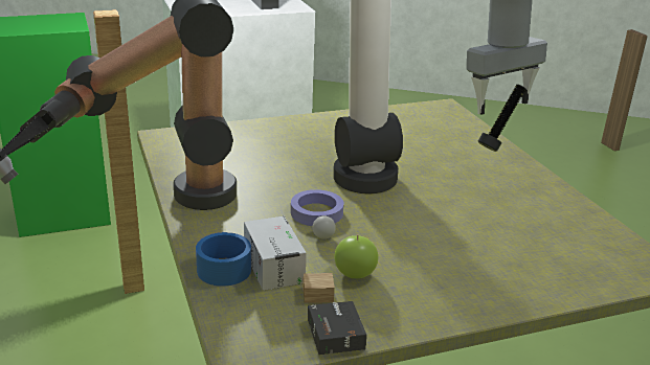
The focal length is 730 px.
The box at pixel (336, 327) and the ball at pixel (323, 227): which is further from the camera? the ball
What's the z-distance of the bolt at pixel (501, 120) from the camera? 1.02 m
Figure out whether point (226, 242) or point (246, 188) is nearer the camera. point (226, 242)
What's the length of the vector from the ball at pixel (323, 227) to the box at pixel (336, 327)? 0.28 m
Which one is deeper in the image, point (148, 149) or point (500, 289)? point (148, 149)
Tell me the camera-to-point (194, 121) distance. 1.37 m
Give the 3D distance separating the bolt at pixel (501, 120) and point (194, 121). 0.60 m
